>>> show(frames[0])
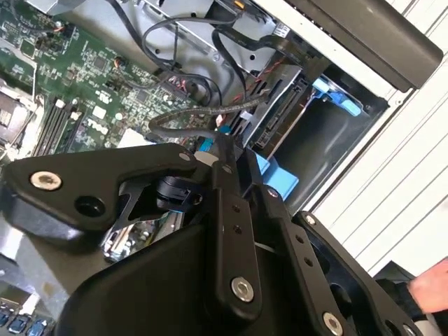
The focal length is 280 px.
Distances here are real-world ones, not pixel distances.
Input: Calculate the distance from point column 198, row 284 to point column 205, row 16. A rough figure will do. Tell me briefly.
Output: About 23 centimetres.
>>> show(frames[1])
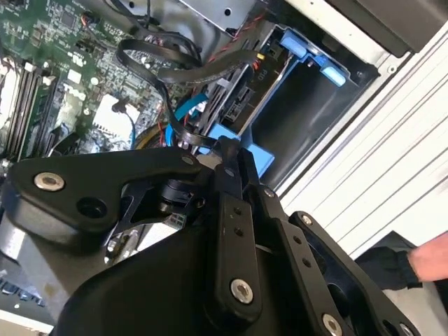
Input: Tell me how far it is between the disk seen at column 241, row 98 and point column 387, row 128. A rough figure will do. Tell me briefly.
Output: 25 centimetres or so.
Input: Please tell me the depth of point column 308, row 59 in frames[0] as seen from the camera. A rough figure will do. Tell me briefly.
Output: Roughly 15 centimetres from the viewpoint.
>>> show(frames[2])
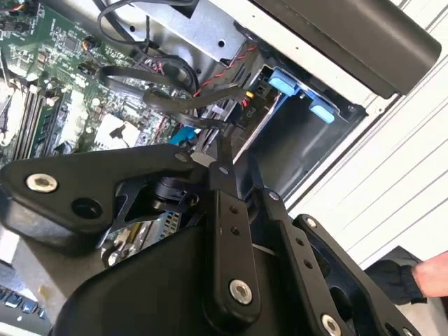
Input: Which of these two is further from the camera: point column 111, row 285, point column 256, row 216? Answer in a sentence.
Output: Point column 256, row 216 is farther.
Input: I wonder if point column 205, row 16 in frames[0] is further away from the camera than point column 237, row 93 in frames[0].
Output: Nope.
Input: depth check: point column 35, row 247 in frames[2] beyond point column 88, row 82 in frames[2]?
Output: Nope.
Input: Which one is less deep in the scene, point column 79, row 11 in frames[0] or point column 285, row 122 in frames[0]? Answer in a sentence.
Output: Point column 285, row 122 in frames[0] is the nearer one.
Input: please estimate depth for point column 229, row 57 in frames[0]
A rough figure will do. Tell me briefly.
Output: Somewhere near 24 centimetres.
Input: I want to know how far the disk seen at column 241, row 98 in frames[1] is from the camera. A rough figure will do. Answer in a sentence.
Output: The camera is 19 centimetres from the disk seen at column 241, row 98 in frames[1].
